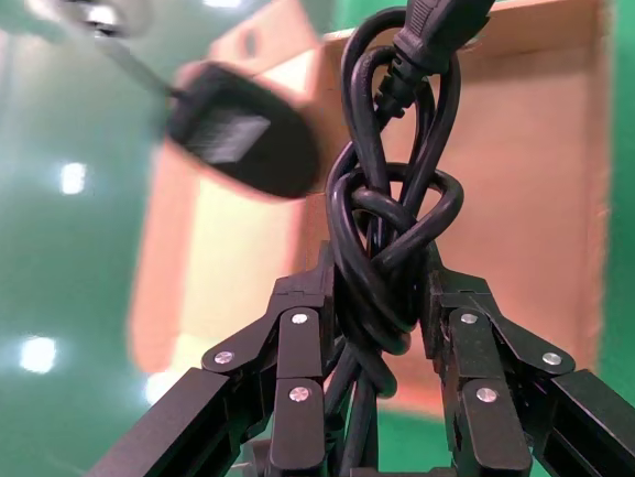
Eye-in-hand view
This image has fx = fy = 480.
(1) Measure how far point (558, 378) and point (572, 238) are from each other.
1) 102 mm 2) 204 mm
Solution: 2
(2) I want to know how far point (363, 218) is from the camera.
1) 334 mm 2) 152 mm
Solution: 2
(3) What's the camera's distance to point (234, 299)?
1) 410 mm 2) 224 mm
Solution: 1
(4) What distance is point (558, 378) from the camera at?
1) 98 mm 2) 169 mm
Solution: 1
(5) Find the depth of point (199, 203).
1) 257 mm 2) 796 mm 3) 452 mm 4) 146 mm
Solution: 3
(6) Range to point (216, 245)?
1) 433 mm 2) 722 mm
Solution: 1
